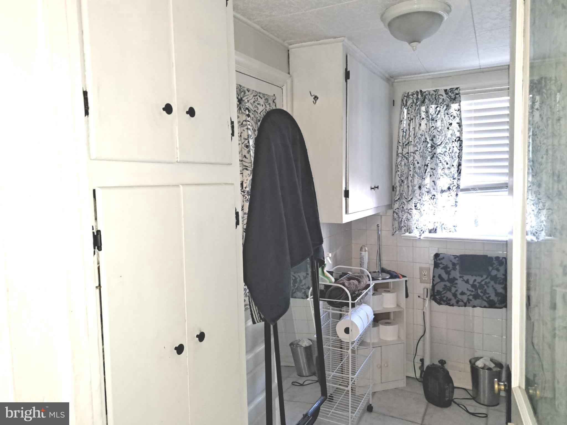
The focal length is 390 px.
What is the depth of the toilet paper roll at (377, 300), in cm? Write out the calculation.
Opposite edges: (376, 291), (376, 310)
Real size ~ 12.8 cm
Size in the image = 310 - 291 = 19 px
Distance from the camera = focal length * real size / size in the image = 390 * 12.8 / 19 = 262.7 cm
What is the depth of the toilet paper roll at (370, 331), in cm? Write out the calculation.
Opposite edges: (373, 321), (373, 343)
Real size ~ 14.7 cm
Size in the image = 343 - 321 = 22 px
Distance from the camera = focal length * real size / size in the image = 390 * 14.7 / 22 = 260.6 cm
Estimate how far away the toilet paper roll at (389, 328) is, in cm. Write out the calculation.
Opposite edges: (388, 319), (388, 340)
Real size ~ 14.7 cm
Size in the image = 340 - 319 = 21 px
Distance from the camera = focal length * real size / size in the image = 390 * 14.7 / 21 = 273.0 cm
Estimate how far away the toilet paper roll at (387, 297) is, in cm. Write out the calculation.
Opposite edges: (378, 291), (395, 292)
Real size ~ 12.2 cm
Size in the image = sqrt((395 - 378)**2 + (292 - 291)**2) = 17 px
Distance from the camera = focal length * real size / size in the image = 390 * 12.2 / 17 = 279.9 cm
